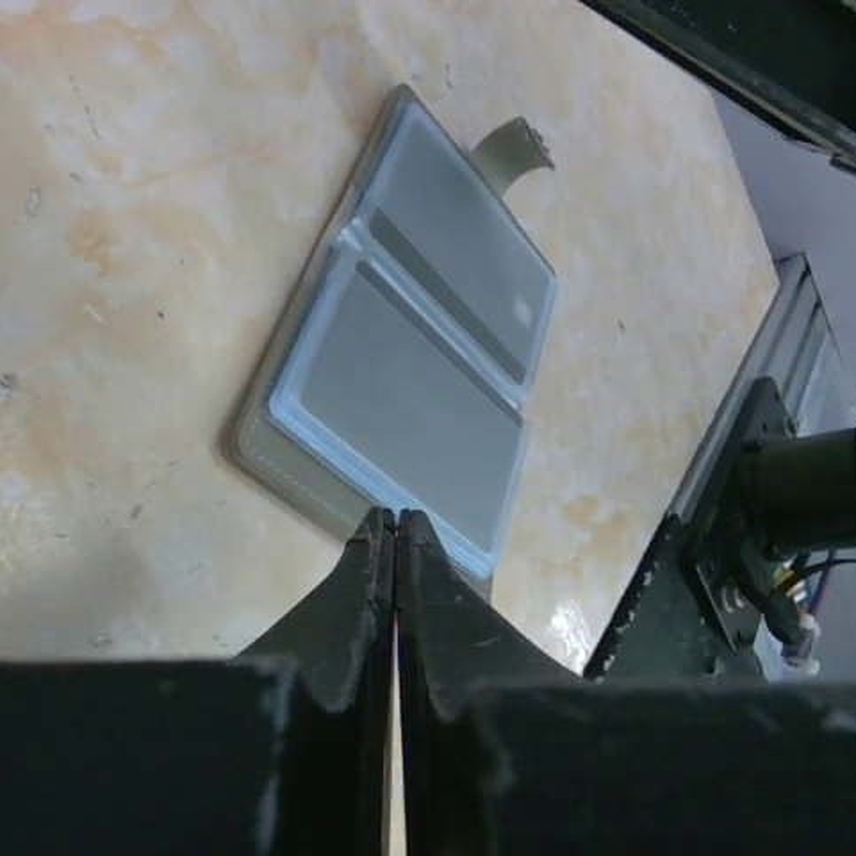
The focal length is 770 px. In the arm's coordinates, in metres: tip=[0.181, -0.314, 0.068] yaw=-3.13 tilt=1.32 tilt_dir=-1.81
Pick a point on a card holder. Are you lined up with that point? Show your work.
Card holder: pixel (414, 348)
Going straight down, the gripper lands at: (231, 564)
Offset right in the picture ~ 0.050 m
Offset up in the picture ~ 0.070 m
Picture right, in the arm's axes = (cos(yaw), sin(yaw)) = (cos(-3.13), sin(-3.13)) = (-1.000, -0.012)
Picture up, in the arm's axes = (-sin(yaw), cos(yaw)) = (0.012, -1.000)
Move = offset right * picture right + offset up * picture up = 0.050 * (-1.000, -0.012) + 0.070 * (0.012, -1.000) = (-0.049, -0.071) m
Goal = tip + move = (0.181, -0.314) + (-0.049, -0.071) = (0.132, -0.385) m
Distance to move = sqrt((-0.049)**2 + (-0.071)**2) = 0.086 m
Lined up (within 0.02 m)? 0.086 >= 0.02, so no
